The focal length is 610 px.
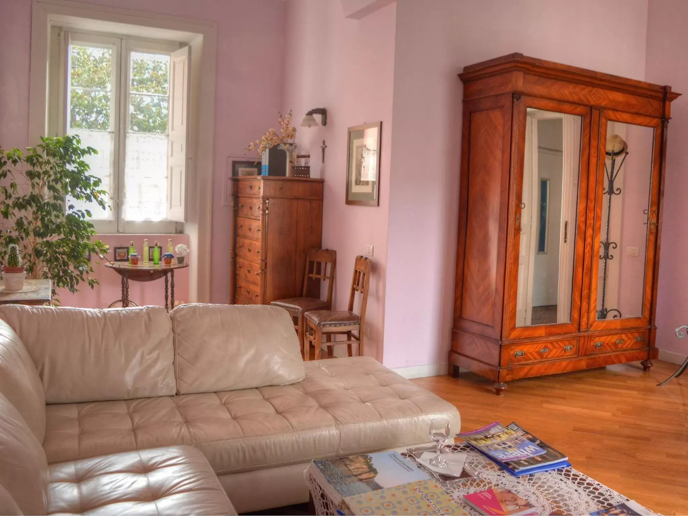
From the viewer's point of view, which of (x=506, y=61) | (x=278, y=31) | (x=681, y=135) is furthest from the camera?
(x=278, y=31)

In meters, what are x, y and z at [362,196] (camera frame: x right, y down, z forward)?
(0.16, -0.52, 5.17)

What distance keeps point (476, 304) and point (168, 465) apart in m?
3.20

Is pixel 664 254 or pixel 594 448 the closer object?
pixel 594 448

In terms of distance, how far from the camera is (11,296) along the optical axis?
355 cm

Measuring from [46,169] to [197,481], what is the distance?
14.3ft

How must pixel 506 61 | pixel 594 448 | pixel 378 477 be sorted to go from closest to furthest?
pixel 378 477
pixel 594 448
pixel 506 61

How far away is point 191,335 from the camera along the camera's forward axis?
3008 millimetres

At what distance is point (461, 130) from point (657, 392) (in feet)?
8.58

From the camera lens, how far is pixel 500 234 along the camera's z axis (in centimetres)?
459

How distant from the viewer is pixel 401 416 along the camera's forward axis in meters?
2.80

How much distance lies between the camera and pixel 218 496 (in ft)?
6.39

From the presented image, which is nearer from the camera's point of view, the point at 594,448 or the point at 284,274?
the point at 594,448

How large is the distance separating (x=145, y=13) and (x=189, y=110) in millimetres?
1050

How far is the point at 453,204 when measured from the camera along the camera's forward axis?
199 inches

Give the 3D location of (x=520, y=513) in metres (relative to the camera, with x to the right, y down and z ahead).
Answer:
(0.56, 0.81, 1.93)

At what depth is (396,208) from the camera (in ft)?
15.8

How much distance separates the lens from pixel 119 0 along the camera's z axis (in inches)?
241

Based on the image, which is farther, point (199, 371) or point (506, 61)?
point (506, 61)

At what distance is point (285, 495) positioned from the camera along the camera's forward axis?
8.42 feet

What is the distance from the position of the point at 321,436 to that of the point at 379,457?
0.39 meters

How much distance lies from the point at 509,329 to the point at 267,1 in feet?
14.8

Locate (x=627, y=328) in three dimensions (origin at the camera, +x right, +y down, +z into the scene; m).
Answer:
(2.47, 0.61, 5.34)
